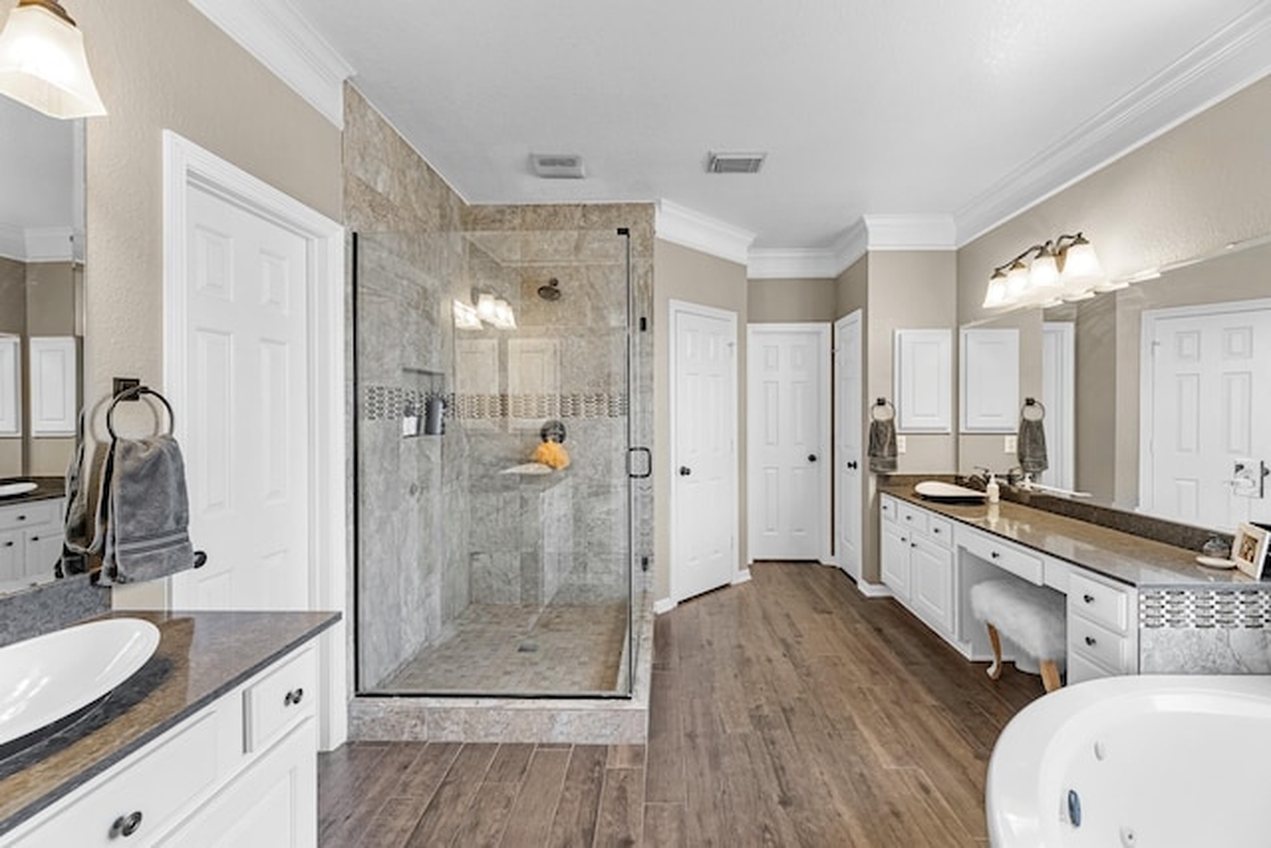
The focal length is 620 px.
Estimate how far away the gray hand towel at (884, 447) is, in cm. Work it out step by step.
Edges: (882, 420), (882, 474)
Physical span ≈ 37.3 cm
Span in the image = 474 - 420 = 54 px
Depth = focal length × physical span / span in the image = 620 × 37.3 / 54 = 428.3 cm
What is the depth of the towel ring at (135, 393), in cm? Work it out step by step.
Edges: (111, 391), (175, 419)
Physical span ≈ 17.4 cm
Span in the image = √((175 - 111)² + (419 - 391)²) = 70 px
Depth = focal length × physical span / span in the image = 620 × 17.4 / 70 = 154.1 cm
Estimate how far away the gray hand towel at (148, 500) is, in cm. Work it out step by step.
Edges: (138, 438), (150, 581)
Physical span ≈ 34.6 cm
Span in the image = √((150 - 138)² + (581 - 438)²) = 144 px
Depth = focal length × physical span / span in the image = 620 × 34.6 / 144 = 149.0 cm
